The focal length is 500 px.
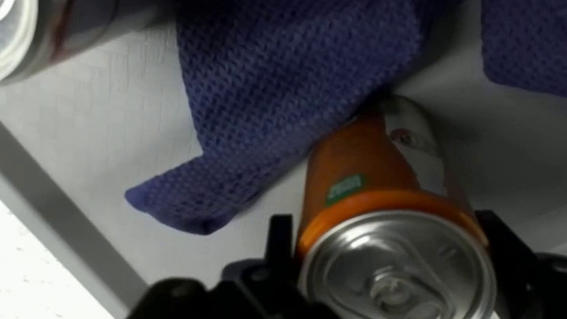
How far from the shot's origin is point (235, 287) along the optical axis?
121 mm

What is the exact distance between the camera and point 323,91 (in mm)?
208

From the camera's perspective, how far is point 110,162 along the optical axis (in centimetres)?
24.9

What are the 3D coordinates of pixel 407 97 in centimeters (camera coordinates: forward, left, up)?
(21.7, -5.4, 2.7)

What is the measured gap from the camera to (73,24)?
132 mm

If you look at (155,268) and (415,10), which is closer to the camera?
(415,10)

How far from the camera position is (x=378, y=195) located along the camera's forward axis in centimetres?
13.4

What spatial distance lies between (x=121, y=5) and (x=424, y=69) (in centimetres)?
12.3

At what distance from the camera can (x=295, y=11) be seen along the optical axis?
0.200m

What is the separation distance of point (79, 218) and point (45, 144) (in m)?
0.042

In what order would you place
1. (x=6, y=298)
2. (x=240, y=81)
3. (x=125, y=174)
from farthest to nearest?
(x=6, y=298) > (x=125, y=174) > (x=240, y=81)

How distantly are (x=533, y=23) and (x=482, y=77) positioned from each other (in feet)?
0.126

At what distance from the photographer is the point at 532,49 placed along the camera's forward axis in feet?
0.583

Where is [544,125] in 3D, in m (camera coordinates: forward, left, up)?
(0.216, -0.113, 0.015)

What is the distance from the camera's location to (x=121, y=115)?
0.781 ft

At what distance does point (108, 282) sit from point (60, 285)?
4.5 cm

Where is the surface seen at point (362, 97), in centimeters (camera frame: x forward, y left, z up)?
(19.2, -3.0, 2.4)

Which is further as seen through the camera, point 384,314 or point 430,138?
point 430,138

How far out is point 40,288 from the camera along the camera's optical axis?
0.291 m

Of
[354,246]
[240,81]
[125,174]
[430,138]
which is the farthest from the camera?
[125,174]

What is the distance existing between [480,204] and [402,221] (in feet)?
0.398

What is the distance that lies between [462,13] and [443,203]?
102mm

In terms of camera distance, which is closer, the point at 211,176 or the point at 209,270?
the point at 211,176
